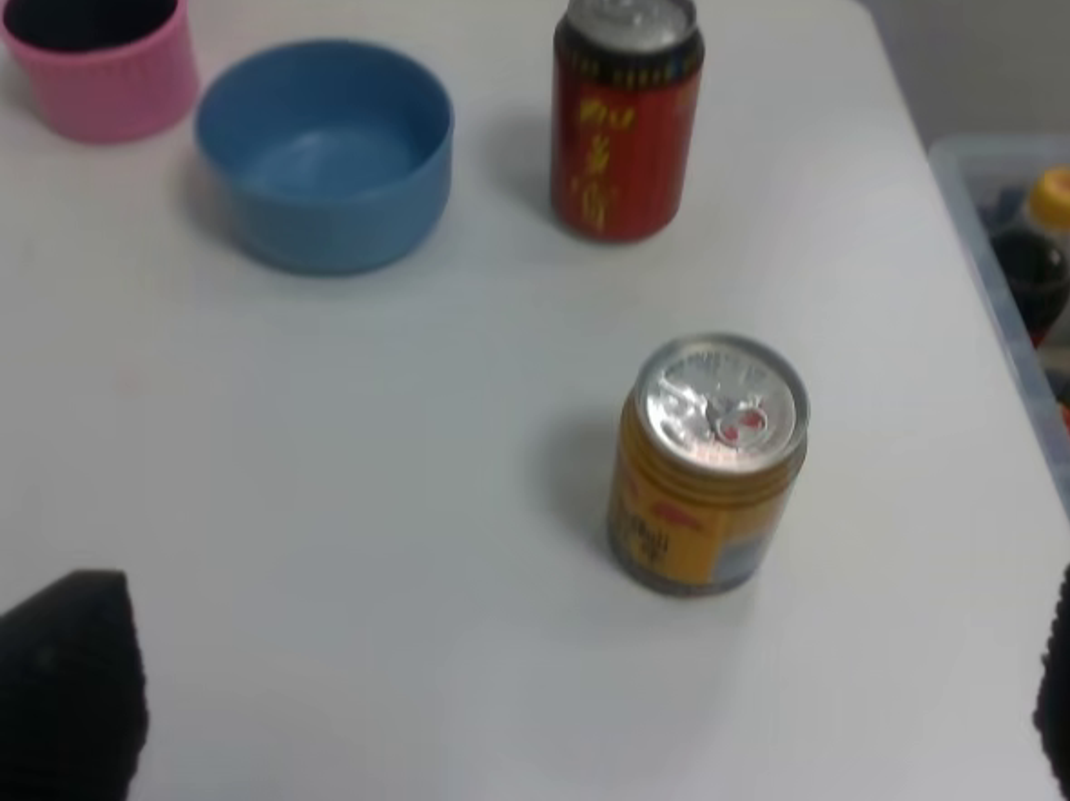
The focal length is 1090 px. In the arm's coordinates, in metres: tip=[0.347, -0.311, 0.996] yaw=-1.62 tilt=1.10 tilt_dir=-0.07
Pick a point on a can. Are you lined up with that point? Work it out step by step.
Can: pixel (630, 48)
Going straight down, the gripper lands: below the picture
Gap right in the picture ≈ 0.024 m
Gap up in the picture ≈ 0.339 m
Picture right, in the arm's axes = (cos(yaw), sin(yaw)) = (cos(-1.62), sin(-1.62)) = (-0.049, -0.999)
Picture up, in the arm's axes = (-sin(yaw), cos(yaw)) = (0.999, -0.049)
Move = gap right * picture right + gap up * picture up = 0.024 * (-0.049, -0.999) + 0.339 * (0.999, -0.049) = (0.337, -0.041) m
Goal = tip + move = (0.347, -0.311) + (0.337, -0.041) = (0.684, -0.352) m
Length of the move = sqrt(0.337^2 + (-0.041)^2) = 0.339 m
Lined up (within 0.02 m)? 0.339 >= 0.02, so no
